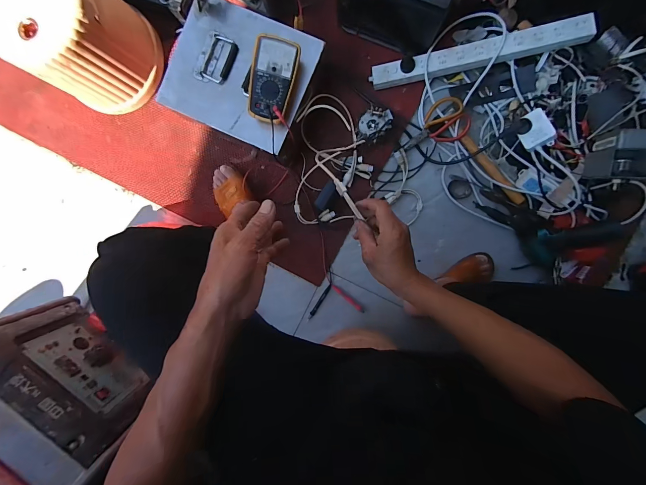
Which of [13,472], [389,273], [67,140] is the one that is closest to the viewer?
[389,273]

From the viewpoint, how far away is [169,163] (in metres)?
0.867

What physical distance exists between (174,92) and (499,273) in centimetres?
93.7

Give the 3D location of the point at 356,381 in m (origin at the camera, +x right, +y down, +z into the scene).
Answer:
(0.055, 0.227, 0.502)

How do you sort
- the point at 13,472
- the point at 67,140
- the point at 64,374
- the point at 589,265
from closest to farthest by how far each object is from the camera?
the point at 13,472 < the point at 64,374 < the point at 589,265 < the point at 67,140

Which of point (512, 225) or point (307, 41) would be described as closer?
point (307, 41)

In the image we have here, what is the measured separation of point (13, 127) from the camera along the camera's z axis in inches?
34.96

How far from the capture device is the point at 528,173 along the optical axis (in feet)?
2.543

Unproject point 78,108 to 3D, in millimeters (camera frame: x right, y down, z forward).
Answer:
(-684, -375, 861)

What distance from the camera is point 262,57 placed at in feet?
2.044

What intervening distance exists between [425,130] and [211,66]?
536 mm

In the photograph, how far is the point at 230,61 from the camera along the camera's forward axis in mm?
680

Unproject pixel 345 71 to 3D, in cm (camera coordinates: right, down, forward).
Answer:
(6.1, -45.7, 82.3)

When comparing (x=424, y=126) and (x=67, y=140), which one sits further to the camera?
(x=67, y=140)

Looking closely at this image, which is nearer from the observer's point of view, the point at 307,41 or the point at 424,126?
the point at 307,41

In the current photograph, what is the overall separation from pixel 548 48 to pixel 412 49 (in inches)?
11.89

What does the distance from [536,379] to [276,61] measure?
688mm

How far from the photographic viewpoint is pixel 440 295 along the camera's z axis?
17.66 inches

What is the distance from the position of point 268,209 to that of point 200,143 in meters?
0.614

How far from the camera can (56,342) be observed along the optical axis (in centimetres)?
72.3

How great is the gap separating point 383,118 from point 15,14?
2.640ft

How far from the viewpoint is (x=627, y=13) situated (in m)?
0.692

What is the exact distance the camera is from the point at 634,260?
79.3cm
